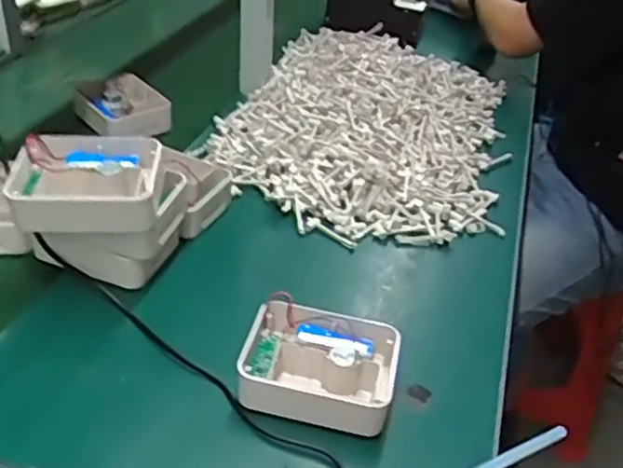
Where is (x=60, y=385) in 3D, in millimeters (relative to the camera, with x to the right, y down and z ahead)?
(-213, 128, 566)

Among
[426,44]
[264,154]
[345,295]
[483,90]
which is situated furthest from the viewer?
[426,44]

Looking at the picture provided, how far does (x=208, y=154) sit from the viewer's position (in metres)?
0.875

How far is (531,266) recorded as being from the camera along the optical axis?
1006 mm

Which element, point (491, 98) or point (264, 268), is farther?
point (491, 98)

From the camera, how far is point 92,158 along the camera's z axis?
647mm

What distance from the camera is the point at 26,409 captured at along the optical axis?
0.542 meters

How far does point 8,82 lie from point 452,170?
798 millimetres

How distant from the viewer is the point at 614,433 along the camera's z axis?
4.772 ft

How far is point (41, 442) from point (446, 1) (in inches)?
48.70

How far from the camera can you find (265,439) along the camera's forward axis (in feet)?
1.776

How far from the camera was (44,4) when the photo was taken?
122.8cm

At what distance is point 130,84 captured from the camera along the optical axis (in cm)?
97.7

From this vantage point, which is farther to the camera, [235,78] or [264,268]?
[235,78]

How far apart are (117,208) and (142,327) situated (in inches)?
4.71

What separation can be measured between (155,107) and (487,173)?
469mm

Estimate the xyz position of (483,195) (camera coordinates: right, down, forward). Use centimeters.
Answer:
(22.2, -5.0, 86.0)

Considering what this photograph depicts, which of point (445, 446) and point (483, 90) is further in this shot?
point (483, 90)

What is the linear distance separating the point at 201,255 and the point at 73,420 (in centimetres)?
23.4

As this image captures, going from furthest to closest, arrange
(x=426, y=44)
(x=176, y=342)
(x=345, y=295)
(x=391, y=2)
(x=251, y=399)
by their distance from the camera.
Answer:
(x=426, y=44), (x=391, y=2), (x=345, y=295), (x=176, y=342), (x=251, y=399)

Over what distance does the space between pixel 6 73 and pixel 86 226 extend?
71.3 centimetres

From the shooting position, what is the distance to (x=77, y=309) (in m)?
0.639

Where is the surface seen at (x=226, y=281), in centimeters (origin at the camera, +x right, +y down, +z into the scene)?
(-8.6, 4.8, 67.8)
